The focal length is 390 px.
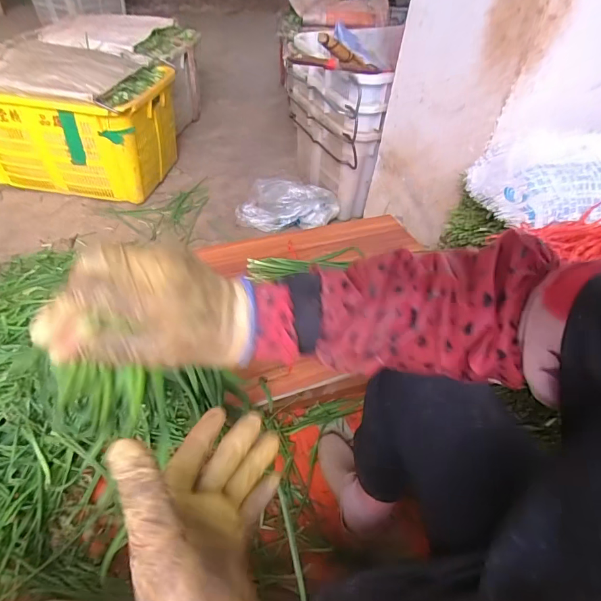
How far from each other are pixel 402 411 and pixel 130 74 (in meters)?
1.603

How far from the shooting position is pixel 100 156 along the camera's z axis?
1428mm

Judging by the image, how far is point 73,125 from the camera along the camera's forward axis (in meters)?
1.373

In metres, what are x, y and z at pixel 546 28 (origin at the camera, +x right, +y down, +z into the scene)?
(0.476, -0.527, 0.755)

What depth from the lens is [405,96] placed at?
3.783ft

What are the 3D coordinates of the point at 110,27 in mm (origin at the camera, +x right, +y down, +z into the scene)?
(-974, -1398, 1992)

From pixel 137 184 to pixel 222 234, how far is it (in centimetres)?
41.4

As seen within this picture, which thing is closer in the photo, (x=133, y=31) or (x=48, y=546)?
(x=48, y=546)

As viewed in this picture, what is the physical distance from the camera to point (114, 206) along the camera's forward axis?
1.516m

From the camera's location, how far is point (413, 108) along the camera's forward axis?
3.618 feet

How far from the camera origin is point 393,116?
118.9cm

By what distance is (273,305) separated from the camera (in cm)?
27.7

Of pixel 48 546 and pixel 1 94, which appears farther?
pixel 1 94

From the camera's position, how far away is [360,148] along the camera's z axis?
4.308ft

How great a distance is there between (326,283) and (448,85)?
919mm

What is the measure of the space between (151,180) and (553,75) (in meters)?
1.372

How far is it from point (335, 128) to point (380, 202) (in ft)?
0.917

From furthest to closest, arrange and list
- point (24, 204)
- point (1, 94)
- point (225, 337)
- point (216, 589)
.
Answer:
point (24, 204), point (1, 94), point (225, 337), point (216, 589)

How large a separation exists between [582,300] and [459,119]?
0.836 metres

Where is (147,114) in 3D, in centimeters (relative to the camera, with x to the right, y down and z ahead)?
(-56.7, -69.1, 144.4)

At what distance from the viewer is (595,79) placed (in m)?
0.941

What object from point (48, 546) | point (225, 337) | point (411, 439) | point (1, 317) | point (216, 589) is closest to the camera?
point (216, 589)

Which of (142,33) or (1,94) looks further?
(142,33)
